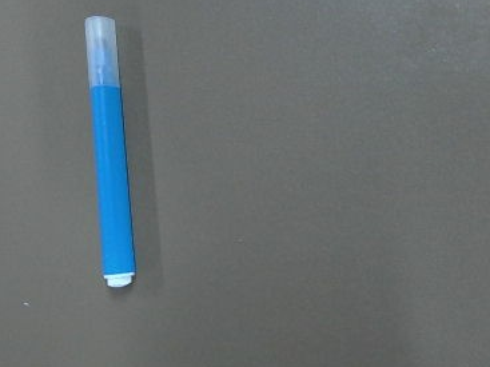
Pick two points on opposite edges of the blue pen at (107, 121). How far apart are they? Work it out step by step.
Actual size ≈ 13.5 cm
Edges: (100, 16), (120, 286)
Apparent size = √((120 − 100)² + (286 − 16)²) = 271 px
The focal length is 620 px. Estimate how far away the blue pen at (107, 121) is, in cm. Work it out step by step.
Depth = focal length × actual size ÷ apparent size = 620 × 13.5 ÷ 271 = 30.9 cm
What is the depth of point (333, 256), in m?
0.289
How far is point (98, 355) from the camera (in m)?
0.307
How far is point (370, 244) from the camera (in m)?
0.286
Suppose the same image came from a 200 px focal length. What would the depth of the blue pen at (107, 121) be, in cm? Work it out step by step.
Depth = focal length × actual size ÷ apparent size = 200 × 13.5 ÷ 271 = 10.0 cm
